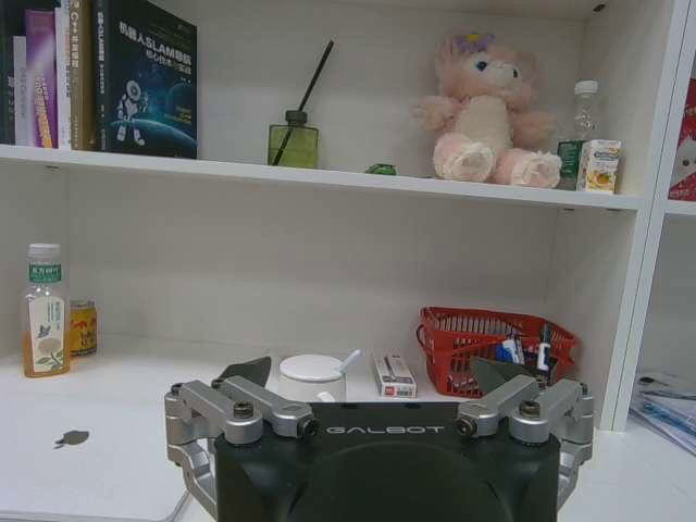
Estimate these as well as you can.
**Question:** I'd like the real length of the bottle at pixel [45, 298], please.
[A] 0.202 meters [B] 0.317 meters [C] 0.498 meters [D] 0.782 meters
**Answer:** [A] 0.202 meters

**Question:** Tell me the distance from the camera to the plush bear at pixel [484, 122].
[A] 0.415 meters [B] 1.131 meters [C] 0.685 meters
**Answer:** [C] 0.685 meters

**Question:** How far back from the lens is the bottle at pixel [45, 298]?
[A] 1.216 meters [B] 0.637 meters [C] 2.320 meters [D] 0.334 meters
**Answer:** [B] 0.637 meters

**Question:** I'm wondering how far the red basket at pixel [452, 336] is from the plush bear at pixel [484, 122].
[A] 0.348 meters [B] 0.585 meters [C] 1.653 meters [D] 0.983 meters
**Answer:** [A] 0.348 meters

